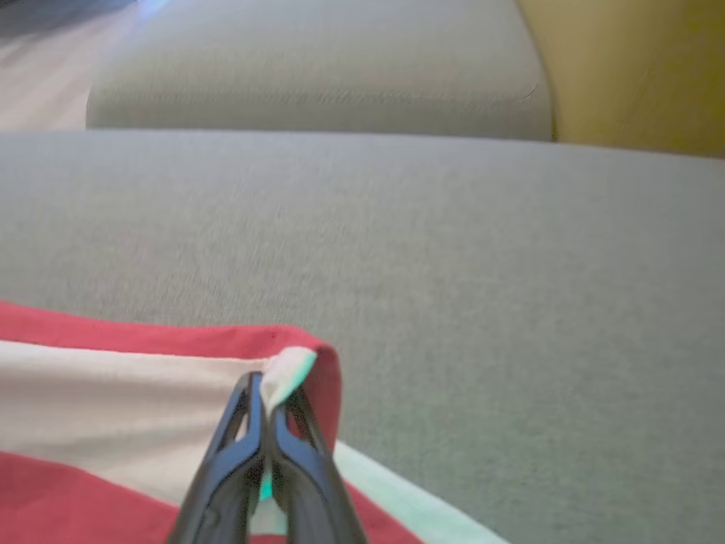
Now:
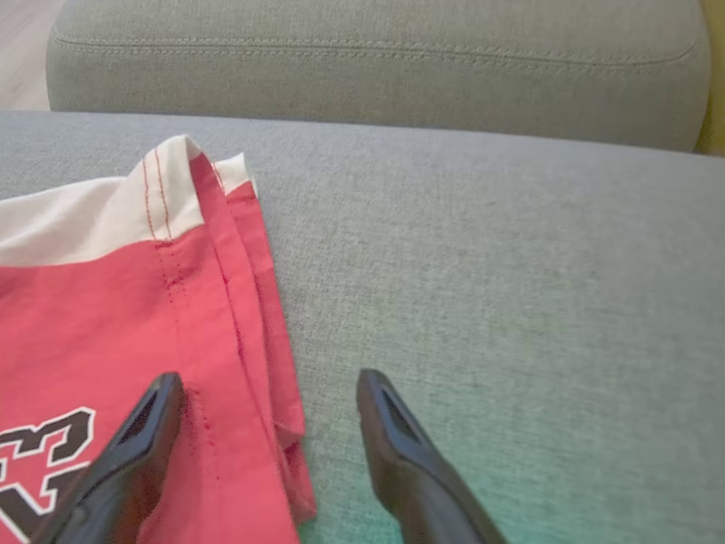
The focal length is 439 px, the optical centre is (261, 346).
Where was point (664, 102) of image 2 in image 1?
[517, 125]
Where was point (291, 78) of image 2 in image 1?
[274, 115]
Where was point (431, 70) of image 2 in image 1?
[368, 109]
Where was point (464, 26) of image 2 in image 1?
[387, 81]
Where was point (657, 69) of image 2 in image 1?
[510, 105]
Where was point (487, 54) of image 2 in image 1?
[403, 98]
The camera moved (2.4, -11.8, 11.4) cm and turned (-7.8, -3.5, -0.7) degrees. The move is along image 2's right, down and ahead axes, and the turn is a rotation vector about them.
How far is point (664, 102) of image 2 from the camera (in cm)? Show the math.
Match in image 1: (517, 125)
Lens distortion: too large to triangulate
Depth by eye ≈ 27.7 cm
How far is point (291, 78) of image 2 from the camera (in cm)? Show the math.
Match in image 1: (274, 115)
Lens distortion: small
Without the rotation = (274, 115) rotated by (7.8, 3.5, 0.7) degrees = (307, 31)
Parallax in y = 31 - 78 = -47 px
Pixels from centre = 31 - 346 = -315 px
Depth = (focal length × move down - pixels from centre × move ahead) / parallax = (439 × (-11.8) - (-315) × 11.4) / (-47) = (-5180.2 - (-3591)) / (-47) = -1589.2 / (-47) = 33.8 cm
